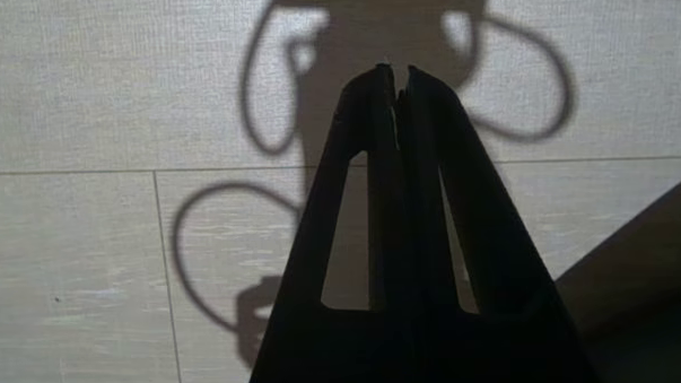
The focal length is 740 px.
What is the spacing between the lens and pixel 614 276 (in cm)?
51.5

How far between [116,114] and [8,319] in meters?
0.183

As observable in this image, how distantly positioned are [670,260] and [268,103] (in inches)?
11.52

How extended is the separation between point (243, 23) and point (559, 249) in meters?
0.260

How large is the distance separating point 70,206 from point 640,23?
388 mm

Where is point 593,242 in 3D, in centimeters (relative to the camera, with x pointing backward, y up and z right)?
(-50.5, -3.4, 17.1)

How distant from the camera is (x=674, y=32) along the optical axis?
1.472 ft

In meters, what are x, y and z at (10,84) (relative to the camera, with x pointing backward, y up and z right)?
(-0.466, 0.069, -0.212)

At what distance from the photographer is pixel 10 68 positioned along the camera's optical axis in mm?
462

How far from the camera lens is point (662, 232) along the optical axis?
19.73 inches

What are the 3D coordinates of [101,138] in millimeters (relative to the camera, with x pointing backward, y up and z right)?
(-479, 35, -157)

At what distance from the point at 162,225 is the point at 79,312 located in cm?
9.6

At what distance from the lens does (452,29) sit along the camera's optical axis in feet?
1.473

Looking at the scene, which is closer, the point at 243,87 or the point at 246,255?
the point at 243,87

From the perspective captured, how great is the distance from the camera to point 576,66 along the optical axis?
458mm

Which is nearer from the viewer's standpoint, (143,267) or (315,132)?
(315,132)

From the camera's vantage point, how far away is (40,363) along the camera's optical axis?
0.554 meters

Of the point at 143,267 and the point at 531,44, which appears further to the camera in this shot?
the point at 143,267

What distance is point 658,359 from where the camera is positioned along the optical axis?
464 mm

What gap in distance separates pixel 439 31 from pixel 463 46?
0.018m

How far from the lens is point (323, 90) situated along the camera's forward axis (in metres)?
0.465
